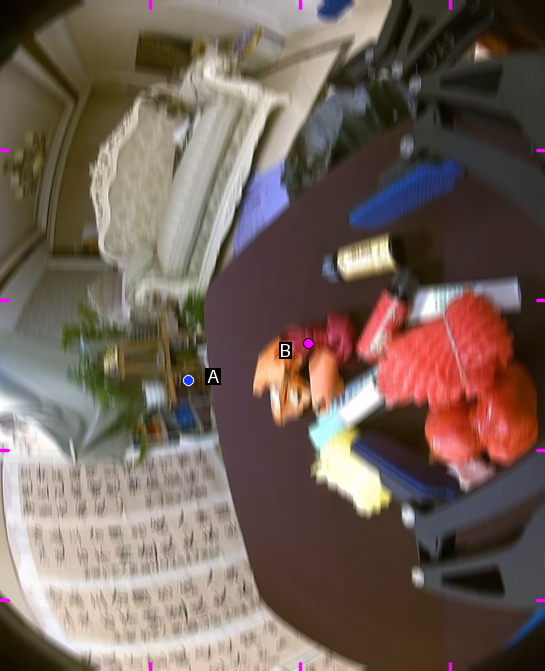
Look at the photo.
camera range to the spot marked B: 8.5 in
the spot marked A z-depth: 66.4 in
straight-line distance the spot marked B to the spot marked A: 65.0 in
